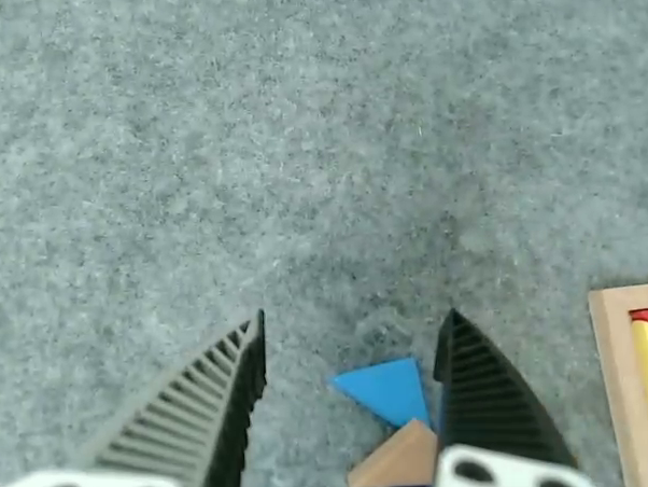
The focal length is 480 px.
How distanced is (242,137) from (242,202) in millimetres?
28

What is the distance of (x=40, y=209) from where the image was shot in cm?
19.0

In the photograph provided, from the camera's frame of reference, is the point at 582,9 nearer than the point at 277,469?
No

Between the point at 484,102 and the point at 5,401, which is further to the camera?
the point at 484,102

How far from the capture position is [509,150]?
0.210 metres

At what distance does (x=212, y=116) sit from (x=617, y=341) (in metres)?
0.185

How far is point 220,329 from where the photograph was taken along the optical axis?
7.32 inches

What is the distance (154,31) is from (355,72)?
0.088 metres

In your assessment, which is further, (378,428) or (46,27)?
(46,27)

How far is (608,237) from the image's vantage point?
0.674 feet

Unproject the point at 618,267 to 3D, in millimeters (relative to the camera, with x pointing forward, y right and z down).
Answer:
(203, 122, 10)

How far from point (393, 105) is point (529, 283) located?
0.094m

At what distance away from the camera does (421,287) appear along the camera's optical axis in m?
0.195

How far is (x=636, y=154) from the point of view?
0.214 metres

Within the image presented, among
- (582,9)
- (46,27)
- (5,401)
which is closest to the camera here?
(5,401)

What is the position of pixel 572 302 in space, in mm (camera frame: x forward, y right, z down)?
(199, 101, 24)

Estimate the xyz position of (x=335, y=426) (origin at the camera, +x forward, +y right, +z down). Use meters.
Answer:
(0.182, 0.004, 0.069)

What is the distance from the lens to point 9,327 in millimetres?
181

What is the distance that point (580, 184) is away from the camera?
0.209 m

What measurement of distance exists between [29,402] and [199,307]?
6.9 cm

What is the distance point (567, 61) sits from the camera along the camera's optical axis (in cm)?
22.0

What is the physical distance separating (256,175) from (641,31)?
0.189 m

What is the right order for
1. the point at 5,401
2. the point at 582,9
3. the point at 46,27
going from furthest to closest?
1. the point at 582,9
2. the point at 46,27
3. the point at 5,401
